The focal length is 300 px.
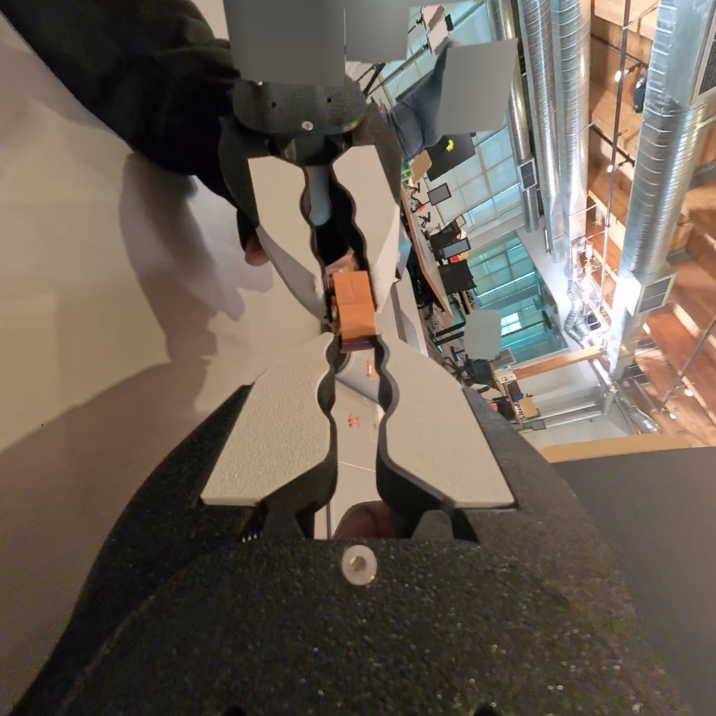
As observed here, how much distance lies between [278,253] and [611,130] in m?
5.73

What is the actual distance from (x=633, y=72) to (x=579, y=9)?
87.1 cm

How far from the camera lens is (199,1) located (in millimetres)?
397

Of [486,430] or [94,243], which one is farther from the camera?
[94,243]

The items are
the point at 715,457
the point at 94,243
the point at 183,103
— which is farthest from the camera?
the point at 715,457

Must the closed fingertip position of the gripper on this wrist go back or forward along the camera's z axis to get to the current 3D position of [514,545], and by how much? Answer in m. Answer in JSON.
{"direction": "back", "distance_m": 0.088}

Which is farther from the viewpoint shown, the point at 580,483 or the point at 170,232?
the point at 580,483

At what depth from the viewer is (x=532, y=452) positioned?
0.243ft

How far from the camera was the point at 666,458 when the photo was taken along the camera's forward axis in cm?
46.9

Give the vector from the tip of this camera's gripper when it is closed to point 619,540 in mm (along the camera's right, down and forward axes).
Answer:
(373, 271, 285)

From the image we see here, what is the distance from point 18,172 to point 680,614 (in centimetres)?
74.1

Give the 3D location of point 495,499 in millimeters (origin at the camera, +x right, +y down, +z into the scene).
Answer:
(29, 30, 64)

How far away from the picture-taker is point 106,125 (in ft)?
0.68

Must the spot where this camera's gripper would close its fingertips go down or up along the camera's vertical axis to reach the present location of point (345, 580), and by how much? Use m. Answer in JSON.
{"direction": "down", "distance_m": 0.045}

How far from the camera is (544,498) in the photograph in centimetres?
6.4

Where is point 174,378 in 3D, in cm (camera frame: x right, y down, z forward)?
(-11.3, 1.3, 18.6)

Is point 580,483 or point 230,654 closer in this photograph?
point 230,654

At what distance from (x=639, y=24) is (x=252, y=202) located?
16.440 ft

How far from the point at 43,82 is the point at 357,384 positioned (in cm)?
31.9

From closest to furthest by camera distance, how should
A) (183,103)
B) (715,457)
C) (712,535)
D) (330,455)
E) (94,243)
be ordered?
(330,455) → (94,243) → (183,103) → (712,535) → (715,457)

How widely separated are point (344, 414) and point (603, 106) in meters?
5.80

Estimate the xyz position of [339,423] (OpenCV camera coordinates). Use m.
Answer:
(-0.020, 0.068, 0.316)

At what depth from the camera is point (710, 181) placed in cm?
302.2

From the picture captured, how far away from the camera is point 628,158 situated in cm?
376.3

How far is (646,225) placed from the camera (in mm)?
2989

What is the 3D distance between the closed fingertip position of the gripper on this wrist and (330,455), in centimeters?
7.9

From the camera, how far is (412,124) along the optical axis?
5.812 feet
